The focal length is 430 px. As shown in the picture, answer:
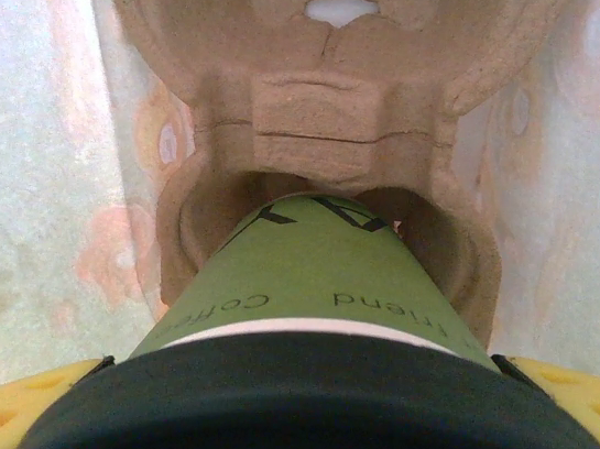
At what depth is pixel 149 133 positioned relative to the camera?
0.542ft

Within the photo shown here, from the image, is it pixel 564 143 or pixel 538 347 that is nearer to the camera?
pixel 564 143

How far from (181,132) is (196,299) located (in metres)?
0.10

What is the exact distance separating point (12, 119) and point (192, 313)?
0.469ft

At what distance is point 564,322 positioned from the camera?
0.19 m

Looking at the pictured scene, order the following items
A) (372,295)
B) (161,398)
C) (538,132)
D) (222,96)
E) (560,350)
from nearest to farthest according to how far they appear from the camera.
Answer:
(161,398)
(372,295)
(222,96)
(538,132)
(560,350)

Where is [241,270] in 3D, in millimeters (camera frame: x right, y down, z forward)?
(-12, 9, 87)

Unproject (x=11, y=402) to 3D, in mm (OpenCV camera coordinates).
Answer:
(-48, 30, 71)

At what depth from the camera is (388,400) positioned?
0.05 m

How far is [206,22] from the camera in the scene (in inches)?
5.25

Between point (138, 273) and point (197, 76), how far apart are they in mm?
106

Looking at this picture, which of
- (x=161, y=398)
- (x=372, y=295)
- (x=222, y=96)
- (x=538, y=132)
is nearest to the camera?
(x=161, y=398)

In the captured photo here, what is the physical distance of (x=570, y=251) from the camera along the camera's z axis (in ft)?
0.58

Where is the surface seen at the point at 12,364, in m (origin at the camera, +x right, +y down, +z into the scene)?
(-0.158, 0.077, 0.235)

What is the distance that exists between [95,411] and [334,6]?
142mm

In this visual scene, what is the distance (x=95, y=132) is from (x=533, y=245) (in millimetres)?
181

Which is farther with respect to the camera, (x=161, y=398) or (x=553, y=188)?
(x=553, y=188)

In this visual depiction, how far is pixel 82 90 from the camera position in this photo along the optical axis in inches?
6.27

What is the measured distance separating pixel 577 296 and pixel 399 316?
15.5 centimetres

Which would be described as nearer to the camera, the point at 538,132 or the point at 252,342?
the point at 252,342

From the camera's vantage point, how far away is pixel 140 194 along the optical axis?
178 millimetres

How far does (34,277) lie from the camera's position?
20.4cm

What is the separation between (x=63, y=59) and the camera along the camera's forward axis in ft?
0.51
